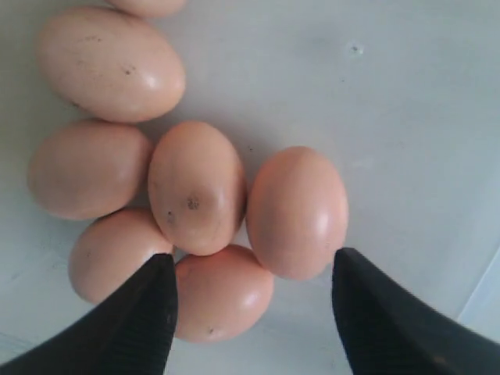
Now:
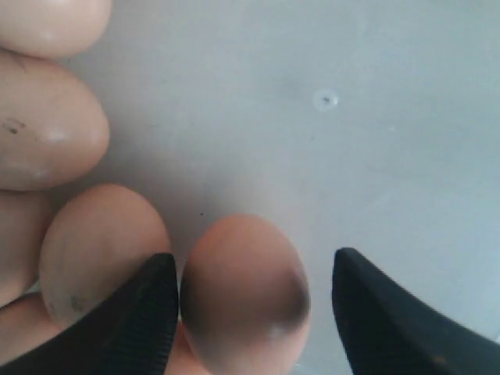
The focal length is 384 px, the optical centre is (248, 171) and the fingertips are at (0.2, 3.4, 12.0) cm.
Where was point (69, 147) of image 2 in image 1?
[162, 88]
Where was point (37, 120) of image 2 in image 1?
[142, 65]
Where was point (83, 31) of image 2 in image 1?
[169, 2]
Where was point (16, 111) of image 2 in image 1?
[129, 57]
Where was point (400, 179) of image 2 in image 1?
[414, 116]
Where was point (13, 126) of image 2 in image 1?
[128, 68]
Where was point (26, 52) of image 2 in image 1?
[133, 11]
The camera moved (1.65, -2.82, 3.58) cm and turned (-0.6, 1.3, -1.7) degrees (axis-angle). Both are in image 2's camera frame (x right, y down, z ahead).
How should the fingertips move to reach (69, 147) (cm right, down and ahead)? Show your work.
Same point in image 1: (162, 88)
Lens distortion: small
Corrected for the turn = (162, 88) rotated by (0.6, -1.3, 1.7) degrees = (155, 81)
Disparity in x = 155 - 69 = 86 px
Pixels from centre = 155 - 248 = -93 px
Depth = (focal length · move right - pixels from centre · move ahead) / disparity = (384 · 1.65 - (-93) · 3.58) / 86 = (633.6 - (-332.94)) / 86 = 966.54 / 86 = 11.2 cm
Right of the camera = (x - centre x) · depth / focal length = (69 - 248) · 11.2 / 384 = -5.2 cm
Down from the camera = (y - centre y) · depth / focal length = (147 - 171) · 11.2 / 384 = -0.7 cm
Offset = (right, down, depth) - fingertips = (-5.2, -0.7, 11.2) - (0.2, 3.4, 12.0) = (-5.4, -4.1, -0.8) cm
Would the fingertips close on that exact spot? no
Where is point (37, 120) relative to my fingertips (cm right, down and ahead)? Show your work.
Same point in image 1: (142, 65)
Lens distortion: small
Corrected for the turn = (142, 65) rotated by (0.6, -1.3, 1.7) degrees = (136, 57)
Disparity in x = 136 - 37 = 99 px
Pixels from centre = 136 - 248 = -112 px
Depth = (focal length · move right - pixels from centre · move ahead) / disparity = (384 · 1.65 - (-112) · 3.58) / 99 = (633.6 - (-400.96)) / 99 = 1034.56 / 99 = 10.5 cm
Right of the camera = (x - centre x) · depth / focal length = (37 - 248) · 10.5 / 384 = -5.8 cm
Down from the camera = (y - centre y) · depth / focal length = (120 - 171) · 10.5 / 384 = -1.4 cm
Offset = (right, down, depth) - fingertips = (-5.8, -1.4, 10.5) - (0.2, 3.4, 12.0) = (-6.0, -4.8, -1.5) cm
Would the fingertips close on that exact spot? no
